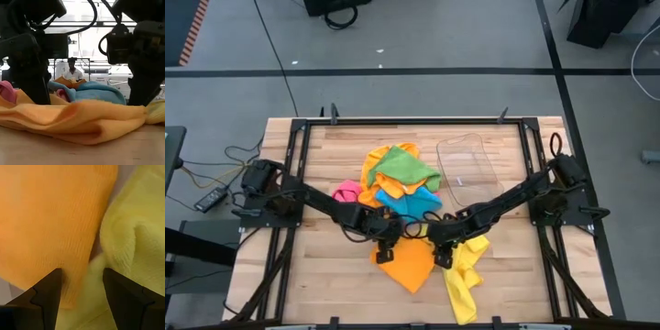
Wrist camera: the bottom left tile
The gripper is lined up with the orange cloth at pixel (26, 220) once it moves five centimetres left and three centimetres up.
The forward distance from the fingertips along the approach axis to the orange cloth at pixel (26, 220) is four centimetres.
